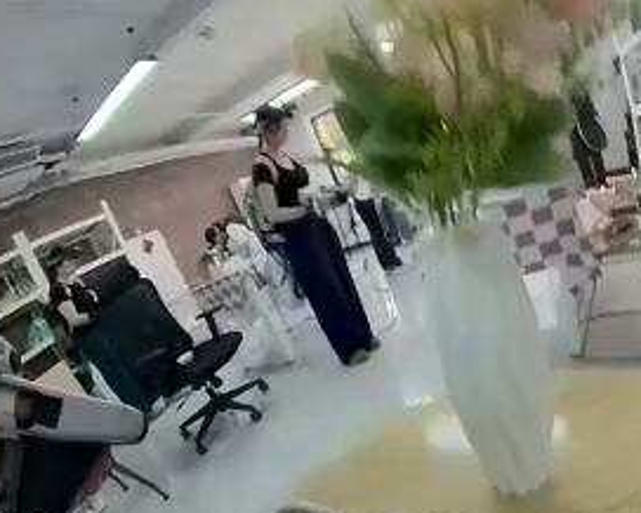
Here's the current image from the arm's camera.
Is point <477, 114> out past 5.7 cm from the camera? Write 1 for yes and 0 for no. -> 1
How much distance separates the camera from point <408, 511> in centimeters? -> 24.4 cm
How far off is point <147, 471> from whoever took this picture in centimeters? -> 211.8 cm
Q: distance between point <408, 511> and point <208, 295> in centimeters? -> 274.1 cm
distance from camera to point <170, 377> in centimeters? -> 209.1 cm
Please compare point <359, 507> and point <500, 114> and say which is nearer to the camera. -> point <500, 114>
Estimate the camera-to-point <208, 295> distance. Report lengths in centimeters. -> 282.0 cm
